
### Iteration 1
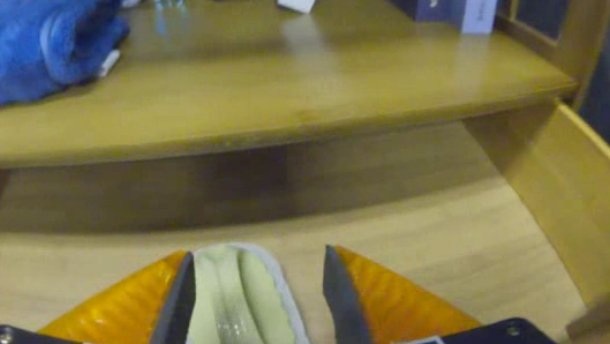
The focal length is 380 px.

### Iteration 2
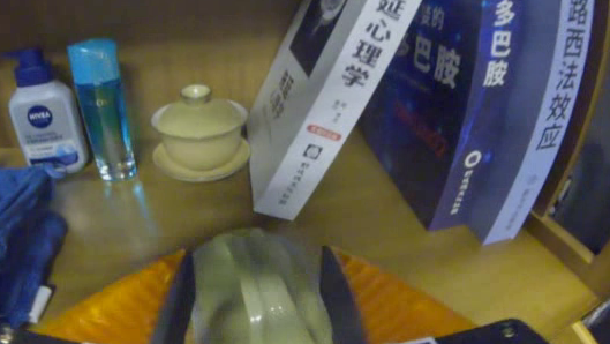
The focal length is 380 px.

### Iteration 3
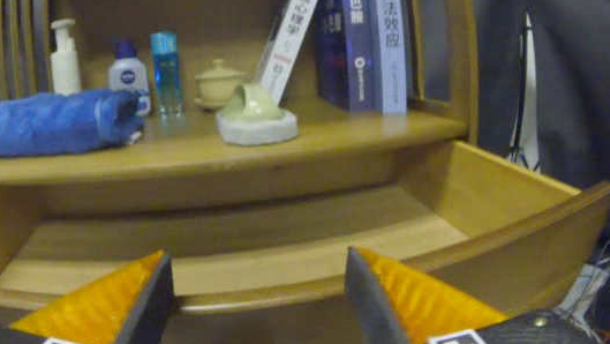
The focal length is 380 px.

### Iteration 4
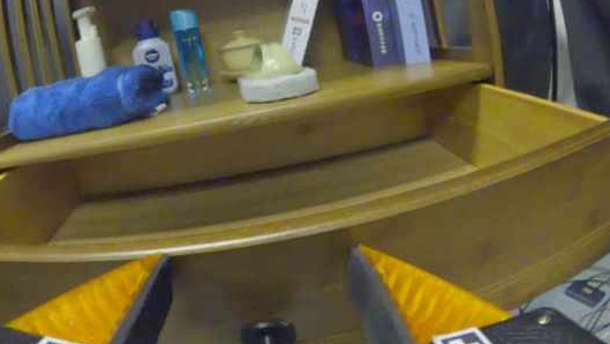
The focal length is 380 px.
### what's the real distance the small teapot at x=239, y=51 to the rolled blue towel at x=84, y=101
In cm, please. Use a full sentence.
As the crow flies, the small teapot at x=239, y=51 to the rolled blue towel at x=84, y=101 is 25.8 cm.

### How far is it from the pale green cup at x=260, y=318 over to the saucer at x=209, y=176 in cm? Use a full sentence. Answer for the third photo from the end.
Measured point to point, the pale green cup at x=260, y=318 and the saucer at x=209, y=176 are 18.3 cm apart.

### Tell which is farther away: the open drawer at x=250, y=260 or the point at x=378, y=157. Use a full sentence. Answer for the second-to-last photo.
Of the open drawer at x=250, y=260 and the point at x=378, y=157, the one farther from the camera is the point at x=378, y=157.

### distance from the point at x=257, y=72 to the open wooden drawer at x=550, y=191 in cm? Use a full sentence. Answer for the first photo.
The straight-line distance between the point at x=257, y=72 and the open wooden drawer at x=550, y=191 is 25.9 cm.

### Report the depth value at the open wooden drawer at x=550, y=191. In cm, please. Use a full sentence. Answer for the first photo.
In camera coordinates, the open wooden drawer at x=550, y=191 has a depth of 26.8 cm.

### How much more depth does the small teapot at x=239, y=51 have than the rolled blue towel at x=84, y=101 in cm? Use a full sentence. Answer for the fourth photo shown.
Relative to the rolled blue towel at x=84, y=101, the small teapot at x=239, y=51 is further back by 18.7 cm.

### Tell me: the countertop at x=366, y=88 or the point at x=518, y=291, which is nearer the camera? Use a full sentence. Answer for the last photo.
The countertop at x=366, y=88 and the point at x=518, y=291 differ in depth, and the closer of them is the point at x=518, y=291.

